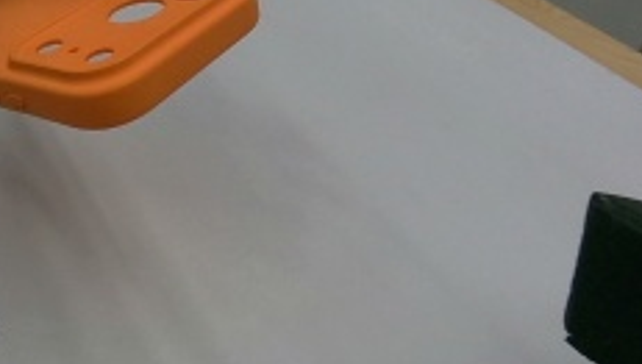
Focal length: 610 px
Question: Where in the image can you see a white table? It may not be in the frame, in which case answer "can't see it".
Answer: (301, 248)

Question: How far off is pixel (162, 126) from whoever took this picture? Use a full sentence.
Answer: The distance between the lens and pixel (162, 126) is 12.1 inches.

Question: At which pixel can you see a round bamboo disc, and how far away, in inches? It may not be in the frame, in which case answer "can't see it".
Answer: can't see it

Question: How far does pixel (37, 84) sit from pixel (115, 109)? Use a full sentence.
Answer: A string stretched from pixel (115, 109) to pixel (37, 84) would measure 0.9 inches.

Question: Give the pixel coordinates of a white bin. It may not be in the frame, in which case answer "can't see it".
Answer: can't see it

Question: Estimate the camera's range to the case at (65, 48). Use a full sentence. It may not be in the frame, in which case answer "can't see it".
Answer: The case at (65, 48) is at a depth of 6.0 inches.

